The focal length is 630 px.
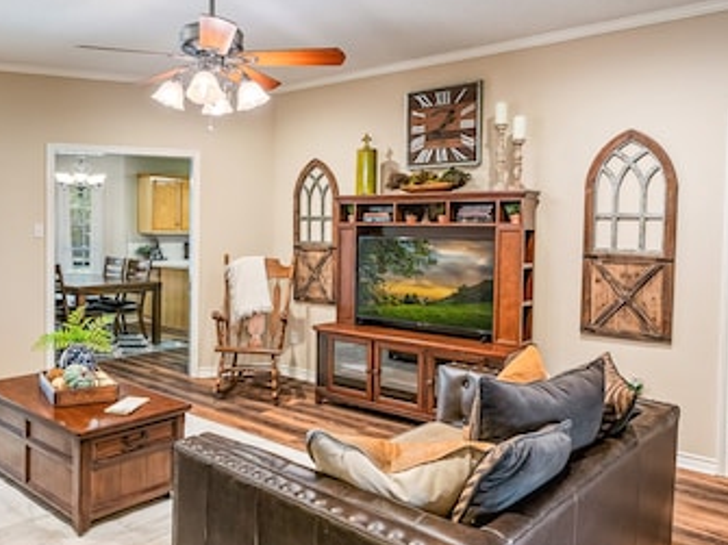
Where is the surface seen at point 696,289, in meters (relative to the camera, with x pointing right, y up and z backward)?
(1.88, -0.09, -4.08)

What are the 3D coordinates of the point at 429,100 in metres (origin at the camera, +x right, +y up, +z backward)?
(0.47, 1.33, -4.96)

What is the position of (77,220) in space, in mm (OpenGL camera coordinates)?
(-4153, 753, -8511)

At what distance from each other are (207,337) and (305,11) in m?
3.18

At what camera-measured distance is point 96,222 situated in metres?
8.62

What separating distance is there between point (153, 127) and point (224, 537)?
14.3 ft

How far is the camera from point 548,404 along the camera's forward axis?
1952mm

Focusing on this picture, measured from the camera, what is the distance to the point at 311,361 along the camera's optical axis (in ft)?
18.8

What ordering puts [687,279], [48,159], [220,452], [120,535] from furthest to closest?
[48,159] → [687,279] → [120,535] → [220,452]

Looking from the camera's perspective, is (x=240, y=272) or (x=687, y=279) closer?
(x=687, y=279)

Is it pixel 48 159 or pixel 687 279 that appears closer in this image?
pixel 687 279

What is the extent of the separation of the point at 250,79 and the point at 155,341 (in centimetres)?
490

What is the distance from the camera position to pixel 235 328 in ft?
17.5

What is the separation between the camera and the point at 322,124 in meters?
5.60

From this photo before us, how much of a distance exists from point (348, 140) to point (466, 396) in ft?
11.7

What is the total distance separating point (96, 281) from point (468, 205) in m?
5.68

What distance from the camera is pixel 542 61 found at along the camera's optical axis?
177 inches

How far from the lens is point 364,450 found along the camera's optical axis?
1862mm

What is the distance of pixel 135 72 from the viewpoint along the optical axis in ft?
16.5

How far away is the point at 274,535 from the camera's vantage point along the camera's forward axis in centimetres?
160

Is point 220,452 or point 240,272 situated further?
point 240,272

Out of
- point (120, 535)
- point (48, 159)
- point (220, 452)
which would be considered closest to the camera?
point (220, 452)

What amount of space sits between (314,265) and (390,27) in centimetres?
229
